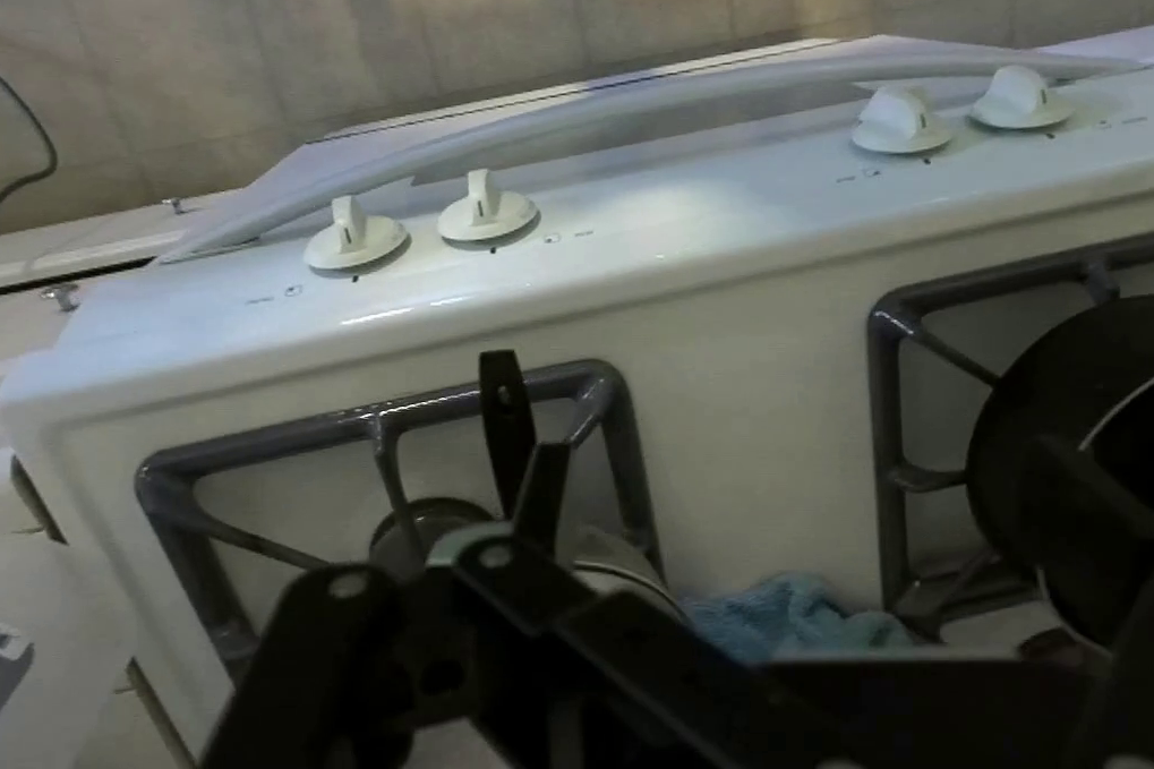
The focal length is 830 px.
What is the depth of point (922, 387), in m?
0.495
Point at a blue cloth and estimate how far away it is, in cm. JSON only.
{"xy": [779, 620], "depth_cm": 52.4}
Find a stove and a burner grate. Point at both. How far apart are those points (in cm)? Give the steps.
Stove: at (749, 278), depth ≈ 45.0 cm
Burner grate: at (940, 597), depth ≈ 55.6 cm
Gap across the image ≈ 24.7 cm
Depth gap = 55.6 − 45.0 = 10.6 cm
Total distance = √(gap across the image² + depth gap²) = √(24.7² + 10.6²) = 26.9 cm
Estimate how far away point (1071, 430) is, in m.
0.403
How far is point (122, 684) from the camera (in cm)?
47.8
